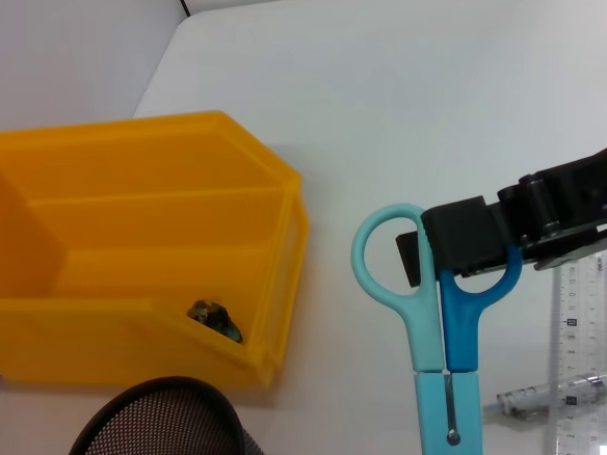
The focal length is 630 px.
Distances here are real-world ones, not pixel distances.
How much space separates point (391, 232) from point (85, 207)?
22.1 cm

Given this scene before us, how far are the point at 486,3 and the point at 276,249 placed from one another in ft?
1.145

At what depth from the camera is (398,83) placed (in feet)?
1.793

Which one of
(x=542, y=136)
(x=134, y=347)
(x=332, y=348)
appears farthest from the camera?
(x=542, y=136)

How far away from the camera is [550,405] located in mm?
336

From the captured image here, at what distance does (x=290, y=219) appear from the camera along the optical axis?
40.0 cm

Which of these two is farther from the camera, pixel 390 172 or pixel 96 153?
pixel 390 172

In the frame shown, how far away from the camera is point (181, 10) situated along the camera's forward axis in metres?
0.718

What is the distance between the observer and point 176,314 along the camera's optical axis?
311mm

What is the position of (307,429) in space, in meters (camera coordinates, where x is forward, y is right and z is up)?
(0.370, 0.002, -0.118)

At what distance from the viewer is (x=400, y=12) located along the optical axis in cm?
61.0

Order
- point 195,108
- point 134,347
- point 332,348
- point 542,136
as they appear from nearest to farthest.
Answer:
point 134,347, point 332,348, point 542,136, point 195,108

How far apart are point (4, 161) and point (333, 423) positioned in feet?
0.924

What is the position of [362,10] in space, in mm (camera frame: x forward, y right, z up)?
(631, 58, 215)

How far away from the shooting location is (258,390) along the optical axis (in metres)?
0.395

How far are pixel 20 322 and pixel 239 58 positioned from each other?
1.242 ft

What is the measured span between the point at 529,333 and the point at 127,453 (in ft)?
0.755

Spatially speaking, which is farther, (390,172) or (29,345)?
(390,172)

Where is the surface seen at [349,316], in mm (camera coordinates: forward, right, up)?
(411, 30, -58)

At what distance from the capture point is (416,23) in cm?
59.3

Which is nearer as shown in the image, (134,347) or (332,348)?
(134,347)

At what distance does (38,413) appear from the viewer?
1.400ft

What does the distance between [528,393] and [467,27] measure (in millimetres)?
353
